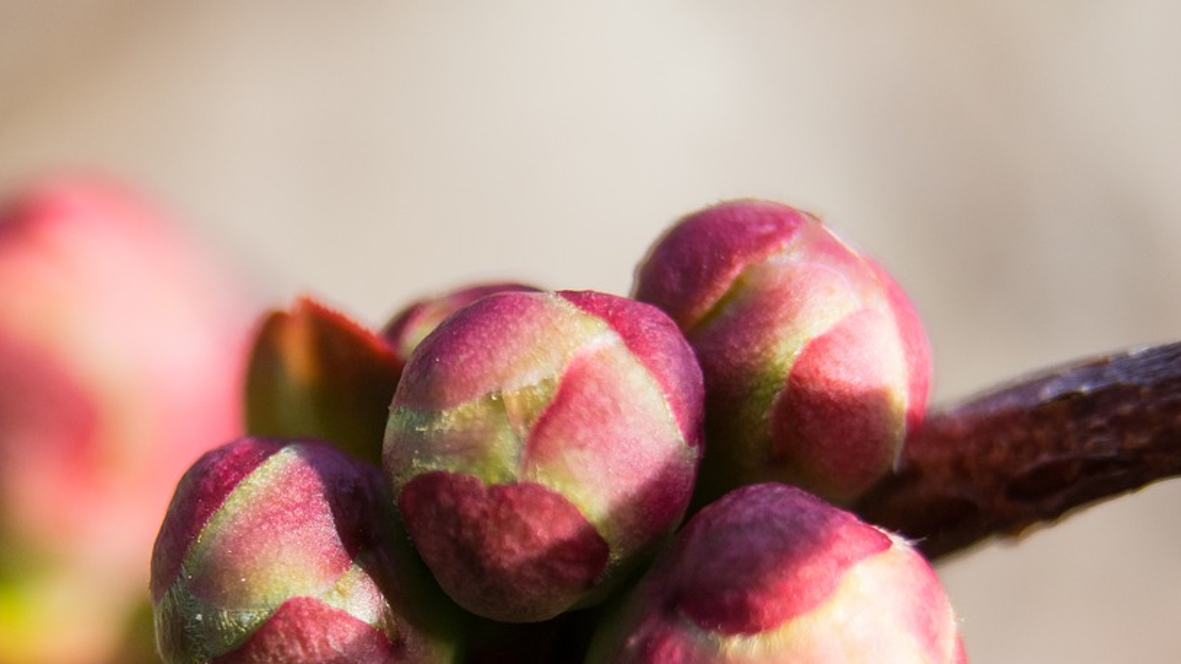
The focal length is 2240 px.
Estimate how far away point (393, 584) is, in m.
0.045
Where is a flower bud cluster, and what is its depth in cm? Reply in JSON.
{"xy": [580, 570], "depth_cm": 4.4}
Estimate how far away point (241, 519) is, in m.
0.045
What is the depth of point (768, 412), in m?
0.047
